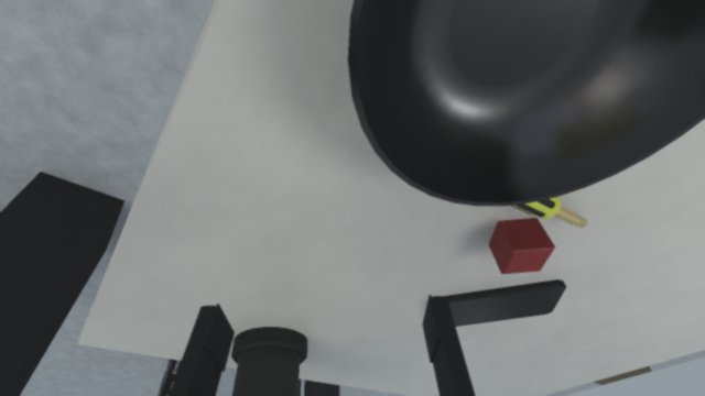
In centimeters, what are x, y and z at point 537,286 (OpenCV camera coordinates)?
(19.0, 9.1, 33.0)

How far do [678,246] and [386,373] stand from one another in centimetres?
40.4

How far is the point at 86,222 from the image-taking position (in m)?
1.08

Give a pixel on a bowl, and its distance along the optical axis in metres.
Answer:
(523, 90), 0.175 metres

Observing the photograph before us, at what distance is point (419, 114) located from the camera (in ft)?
0.55

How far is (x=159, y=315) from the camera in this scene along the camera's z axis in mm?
334

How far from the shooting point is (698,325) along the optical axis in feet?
1.47

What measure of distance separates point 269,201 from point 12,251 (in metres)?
1.16

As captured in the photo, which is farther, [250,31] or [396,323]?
[396,323]

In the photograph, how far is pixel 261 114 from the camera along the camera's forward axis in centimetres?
18.0

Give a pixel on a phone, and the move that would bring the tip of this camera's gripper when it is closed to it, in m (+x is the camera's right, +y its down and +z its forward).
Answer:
(506, 303), offset (0.175, 0.071, 0.230)

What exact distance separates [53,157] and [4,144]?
0.13 meters

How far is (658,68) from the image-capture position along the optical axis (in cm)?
15.1

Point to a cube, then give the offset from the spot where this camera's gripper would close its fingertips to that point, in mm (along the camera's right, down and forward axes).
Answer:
(520,245), offset (134, -6, 123)

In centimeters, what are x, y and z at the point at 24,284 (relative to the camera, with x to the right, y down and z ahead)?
(-91.3, 24.1, 89.4)

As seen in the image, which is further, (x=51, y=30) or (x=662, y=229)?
(x=51, y=30)

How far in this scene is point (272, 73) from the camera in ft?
0.54

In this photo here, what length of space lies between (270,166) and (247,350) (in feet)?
0.84

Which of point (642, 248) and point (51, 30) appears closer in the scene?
point (642, 248)

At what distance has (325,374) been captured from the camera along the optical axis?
1.636ft
